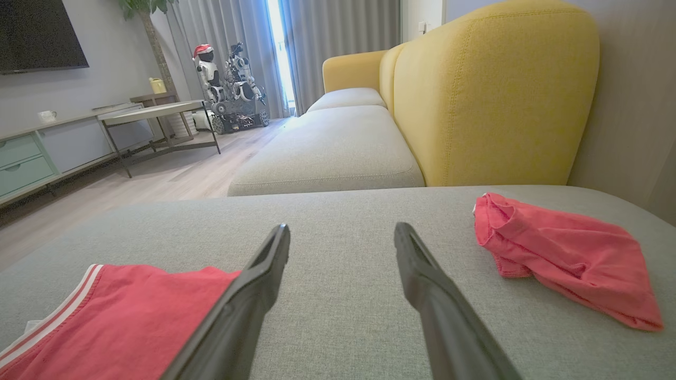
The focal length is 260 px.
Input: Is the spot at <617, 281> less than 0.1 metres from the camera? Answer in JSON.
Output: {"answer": false}
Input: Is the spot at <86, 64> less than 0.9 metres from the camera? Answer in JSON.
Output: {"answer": false}
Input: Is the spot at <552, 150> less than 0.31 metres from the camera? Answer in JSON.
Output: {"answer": false}
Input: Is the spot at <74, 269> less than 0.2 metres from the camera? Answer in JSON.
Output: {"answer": false}
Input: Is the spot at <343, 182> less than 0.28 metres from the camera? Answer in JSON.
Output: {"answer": false}
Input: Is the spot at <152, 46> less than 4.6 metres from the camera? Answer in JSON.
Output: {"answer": true}
